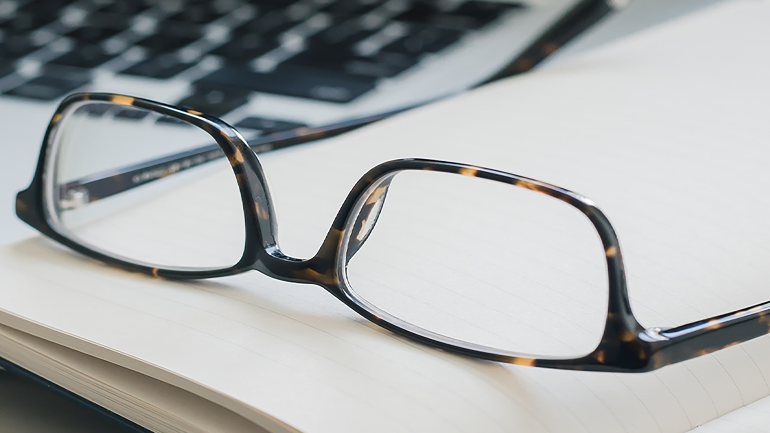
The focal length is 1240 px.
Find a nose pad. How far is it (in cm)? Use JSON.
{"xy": [366, 219], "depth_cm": 21.7}
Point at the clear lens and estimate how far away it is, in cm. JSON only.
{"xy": [479, 263], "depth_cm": 22.2}
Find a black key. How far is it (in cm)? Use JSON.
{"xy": [293, 82], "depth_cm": 35.3}
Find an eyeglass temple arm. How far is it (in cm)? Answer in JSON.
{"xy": [194, 159], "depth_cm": 28.3}
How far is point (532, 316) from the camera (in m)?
0.209
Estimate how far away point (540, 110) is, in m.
0.291
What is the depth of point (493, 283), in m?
0.216
